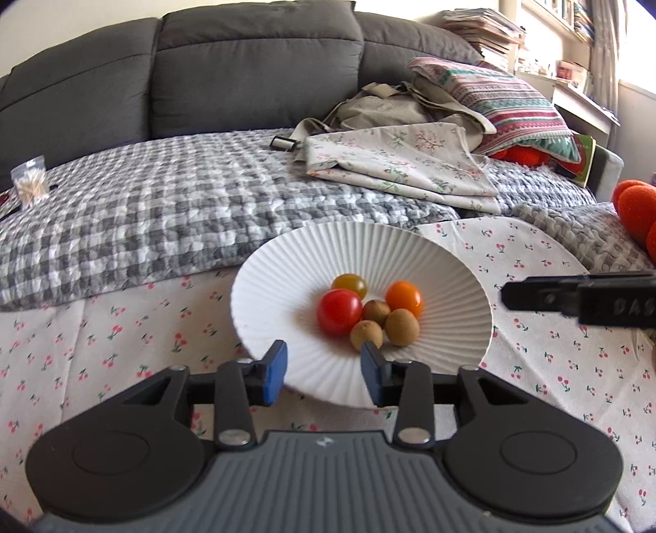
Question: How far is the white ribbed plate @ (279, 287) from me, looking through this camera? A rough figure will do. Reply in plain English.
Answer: Looking through the camera, the white ribbed plate @ (279, 287) is about 10 inches away.

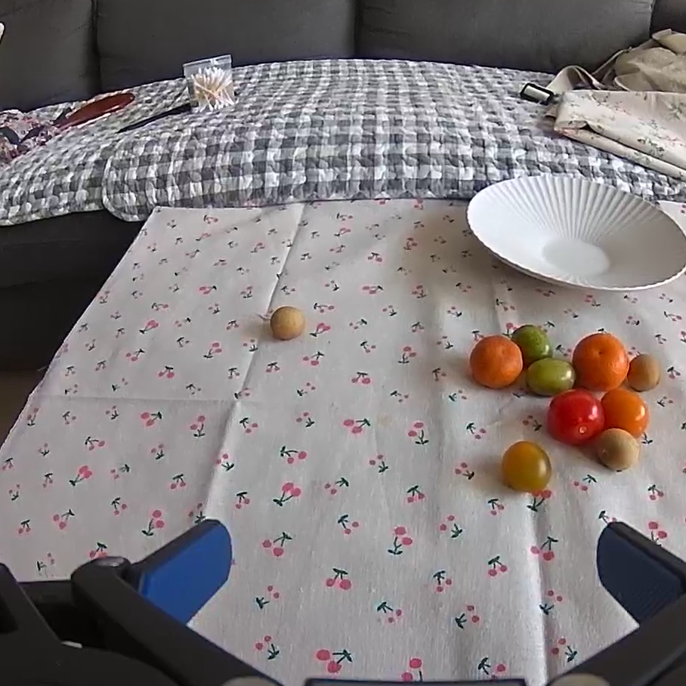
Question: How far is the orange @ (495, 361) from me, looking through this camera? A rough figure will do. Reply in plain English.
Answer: Looking through the camera, the orange @ (495, 361) is about 15 inches away.

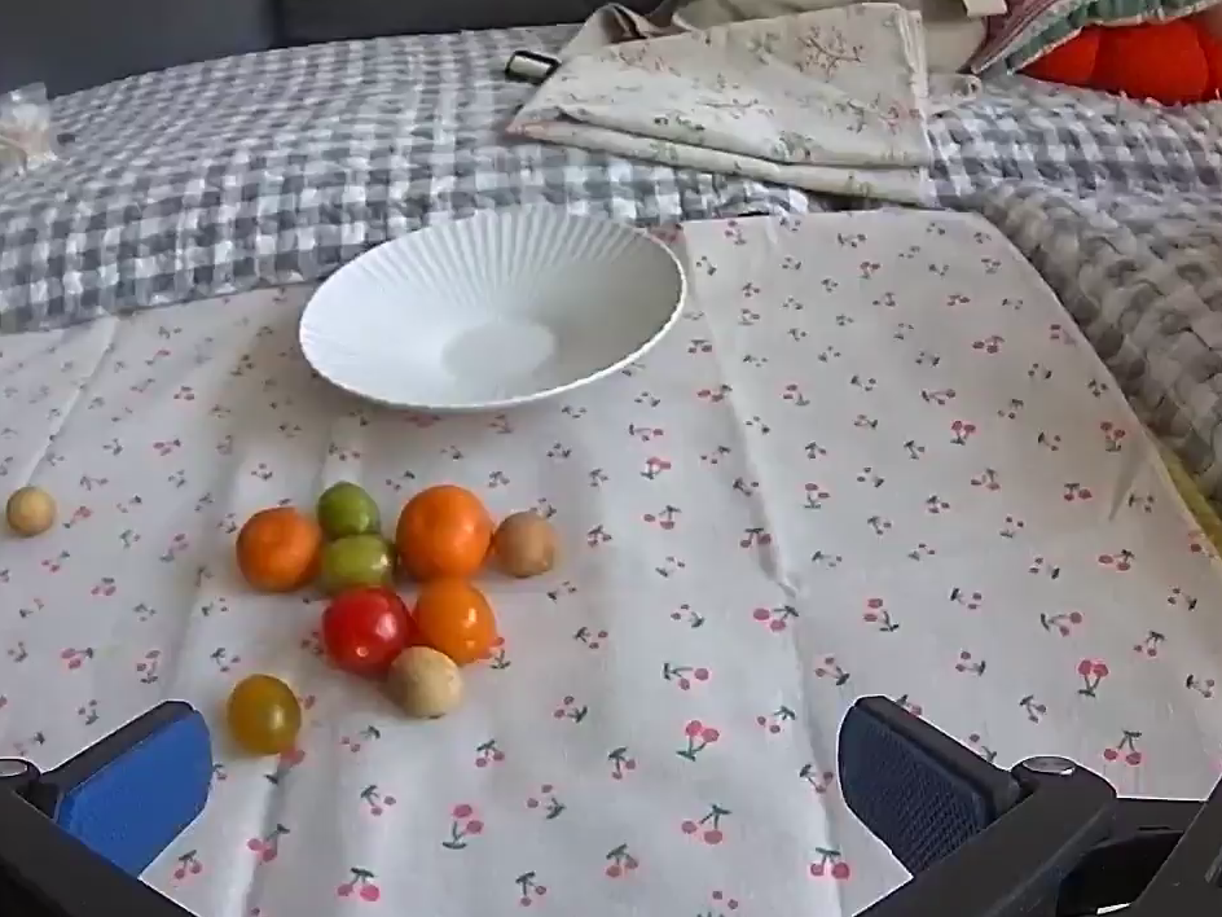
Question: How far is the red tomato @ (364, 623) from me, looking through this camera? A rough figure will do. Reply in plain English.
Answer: Looking through the camera, the red tomato @ (364, 623) is about 15 inches away.

